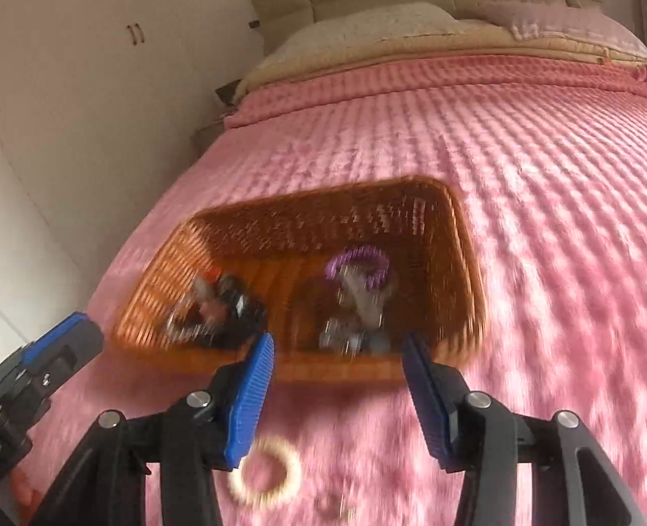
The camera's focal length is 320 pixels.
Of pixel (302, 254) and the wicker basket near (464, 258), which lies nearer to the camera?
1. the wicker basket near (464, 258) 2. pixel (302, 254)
1. the wicker basket near (464, 258)
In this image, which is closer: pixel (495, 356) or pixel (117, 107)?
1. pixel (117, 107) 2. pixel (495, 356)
2. pixel (495, 356)
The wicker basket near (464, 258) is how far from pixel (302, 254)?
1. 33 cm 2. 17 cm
2. 17 cm
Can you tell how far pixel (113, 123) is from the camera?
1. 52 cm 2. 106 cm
2. 106 cm
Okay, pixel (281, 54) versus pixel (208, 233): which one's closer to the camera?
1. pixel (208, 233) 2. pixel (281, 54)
1. pixel (208, 233)
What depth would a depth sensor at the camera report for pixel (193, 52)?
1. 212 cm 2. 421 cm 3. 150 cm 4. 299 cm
3. 150 cm
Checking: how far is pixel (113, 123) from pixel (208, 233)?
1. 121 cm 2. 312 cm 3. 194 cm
1. 121 cm
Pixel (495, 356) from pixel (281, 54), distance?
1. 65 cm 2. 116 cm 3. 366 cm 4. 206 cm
2. 116 cm
